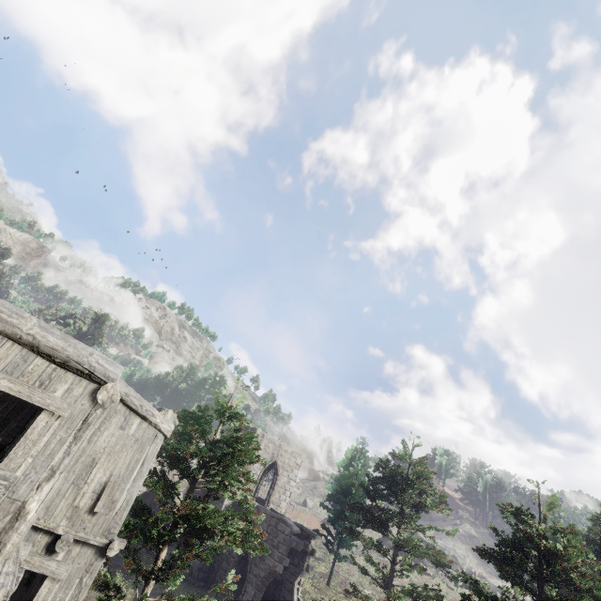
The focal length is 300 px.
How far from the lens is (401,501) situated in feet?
58.4

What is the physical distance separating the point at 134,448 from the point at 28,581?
480cm

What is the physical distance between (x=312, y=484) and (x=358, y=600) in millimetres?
61376

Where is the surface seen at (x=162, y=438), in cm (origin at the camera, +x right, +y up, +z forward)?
(-376, -376, 822)

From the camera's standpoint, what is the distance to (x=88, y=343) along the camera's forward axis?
132ft

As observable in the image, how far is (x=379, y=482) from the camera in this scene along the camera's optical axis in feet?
61.0

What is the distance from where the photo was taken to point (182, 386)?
56.6 m

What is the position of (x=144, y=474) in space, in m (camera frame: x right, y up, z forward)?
(-4.03, -4.49, 7.74)

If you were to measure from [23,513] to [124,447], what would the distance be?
309 cm

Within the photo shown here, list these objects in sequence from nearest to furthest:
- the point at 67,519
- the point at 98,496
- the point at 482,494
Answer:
the point at 67,519 < the point at 98,496 < the point at 482,494

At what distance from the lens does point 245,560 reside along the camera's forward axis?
2162cm

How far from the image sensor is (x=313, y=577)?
2473cm

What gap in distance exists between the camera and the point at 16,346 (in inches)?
195

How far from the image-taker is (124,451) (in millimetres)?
7562

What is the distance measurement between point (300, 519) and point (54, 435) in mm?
49959

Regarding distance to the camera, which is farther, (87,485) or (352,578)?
(352,578)

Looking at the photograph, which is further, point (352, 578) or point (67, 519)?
point (352, 578)

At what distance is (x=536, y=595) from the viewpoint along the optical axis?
34.9ft

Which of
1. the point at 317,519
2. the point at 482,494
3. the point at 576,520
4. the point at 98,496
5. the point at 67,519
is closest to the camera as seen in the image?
the point at 67,519

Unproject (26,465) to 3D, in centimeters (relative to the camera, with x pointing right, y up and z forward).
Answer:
(-429, -259, 471)

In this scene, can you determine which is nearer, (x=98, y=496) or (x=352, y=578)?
(x=98, y=496)

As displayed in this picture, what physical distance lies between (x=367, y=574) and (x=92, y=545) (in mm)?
16123

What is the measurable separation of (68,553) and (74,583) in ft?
2.14
